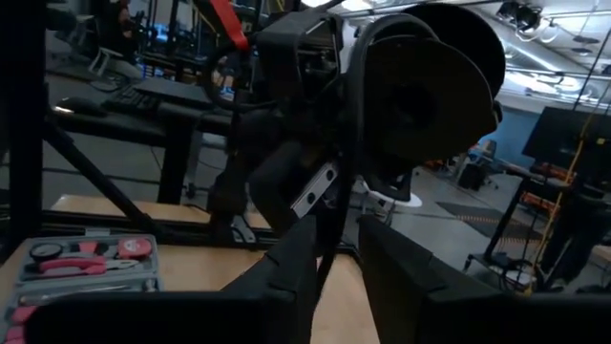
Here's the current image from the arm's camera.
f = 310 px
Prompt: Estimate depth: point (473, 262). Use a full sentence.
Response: The distance from the camera to point (473, 262) is 9.7 feet.

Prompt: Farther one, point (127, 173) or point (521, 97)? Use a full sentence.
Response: From the camera's viewpoint, the farther of point (127, 173) and point (521, 97) is point (521, 97).

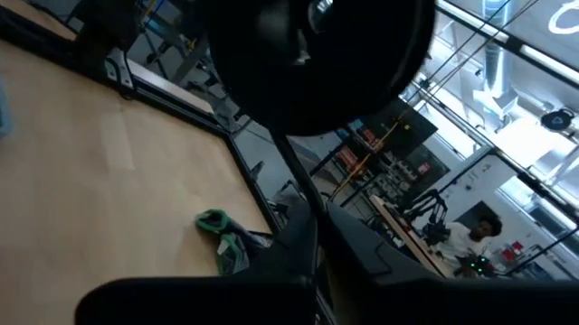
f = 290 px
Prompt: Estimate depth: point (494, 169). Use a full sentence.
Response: The distance from the camera to point (494, 169) is 14.4 feet.

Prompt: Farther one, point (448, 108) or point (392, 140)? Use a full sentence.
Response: From the camera's viewpoint, the farther of point (448, 108) and point (392, 140) is point (448, 108).

